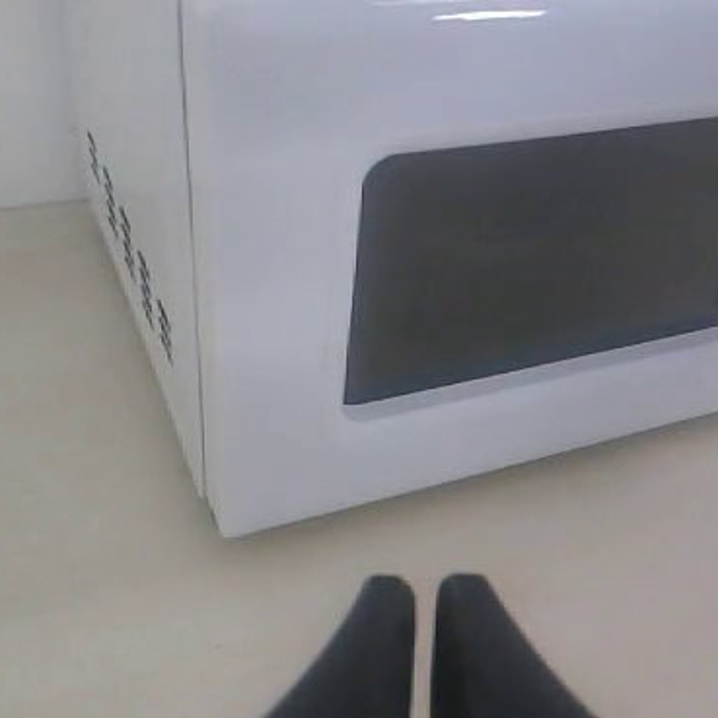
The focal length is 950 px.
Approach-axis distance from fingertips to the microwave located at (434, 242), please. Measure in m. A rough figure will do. 0.26 m.
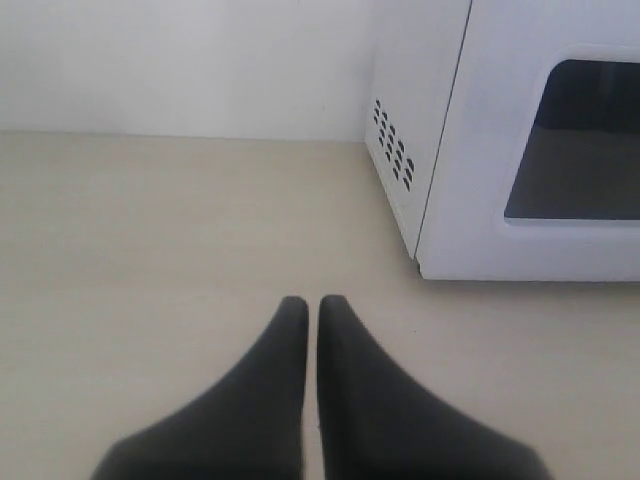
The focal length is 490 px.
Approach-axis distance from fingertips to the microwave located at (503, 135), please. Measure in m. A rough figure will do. 0.24 m.
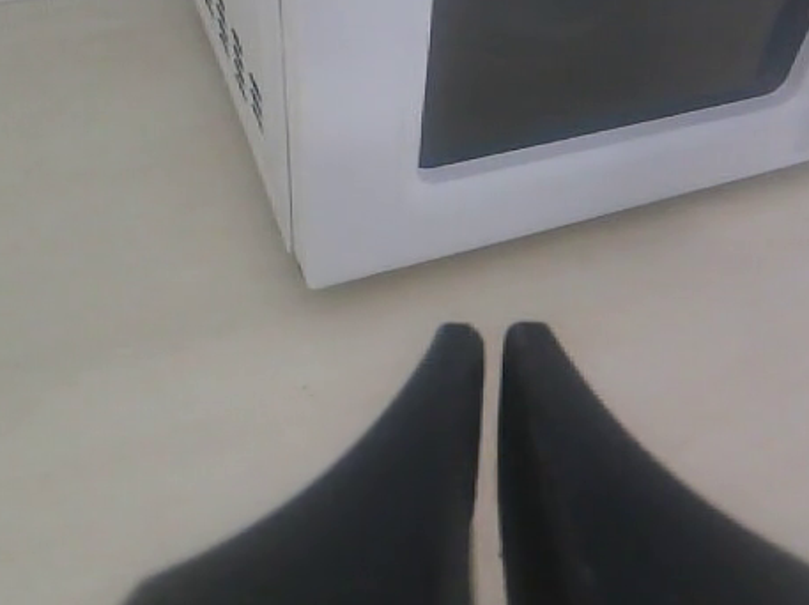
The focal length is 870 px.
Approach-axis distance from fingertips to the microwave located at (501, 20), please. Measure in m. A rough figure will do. 0.26 m.
